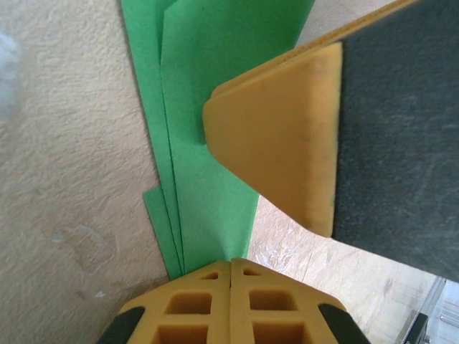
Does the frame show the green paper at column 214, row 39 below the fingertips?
No.
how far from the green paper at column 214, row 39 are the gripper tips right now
0.072 m.
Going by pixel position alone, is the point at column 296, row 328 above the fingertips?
No.
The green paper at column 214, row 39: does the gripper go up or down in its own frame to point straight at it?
Up.
